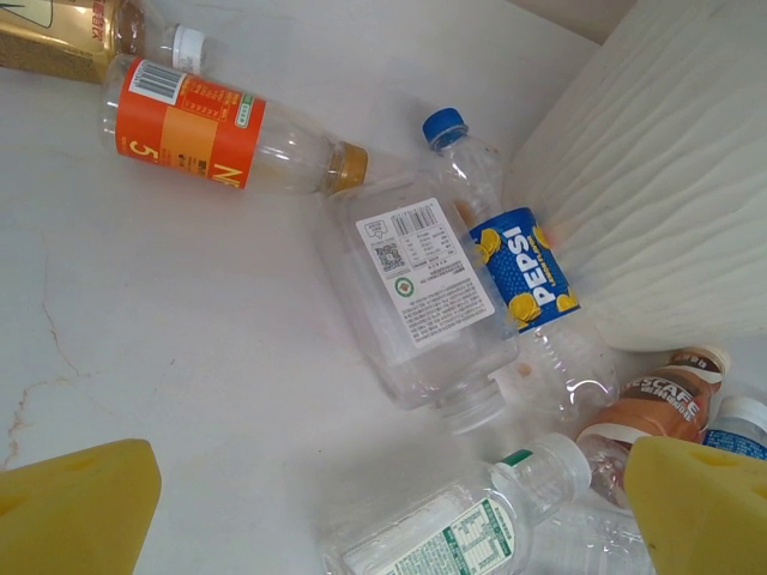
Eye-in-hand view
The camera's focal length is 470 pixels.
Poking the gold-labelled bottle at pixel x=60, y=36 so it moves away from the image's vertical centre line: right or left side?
Right.

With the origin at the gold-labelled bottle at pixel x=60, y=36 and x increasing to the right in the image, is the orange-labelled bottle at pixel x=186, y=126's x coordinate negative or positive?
Positive.

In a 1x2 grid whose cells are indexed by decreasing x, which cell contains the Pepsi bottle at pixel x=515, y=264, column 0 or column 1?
Column 0.

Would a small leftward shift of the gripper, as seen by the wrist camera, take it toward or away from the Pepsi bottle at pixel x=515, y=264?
Away from.

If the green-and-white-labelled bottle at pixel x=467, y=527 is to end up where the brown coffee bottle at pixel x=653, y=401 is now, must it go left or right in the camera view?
Right.

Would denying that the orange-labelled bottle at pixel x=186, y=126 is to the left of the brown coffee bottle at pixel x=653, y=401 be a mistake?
Yes.

